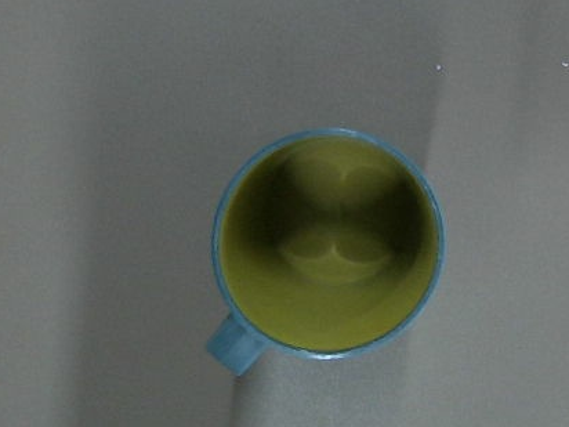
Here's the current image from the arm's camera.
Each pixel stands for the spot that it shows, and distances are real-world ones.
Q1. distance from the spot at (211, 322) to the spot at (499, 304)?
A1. approximately 14.6 centimetres

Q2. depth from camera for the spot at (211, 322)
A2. approximately 33.5 centimetres

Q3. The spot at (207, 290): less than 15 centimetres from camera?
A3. no

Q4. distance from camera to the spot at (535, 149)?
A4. approximately 30.7 centimetres

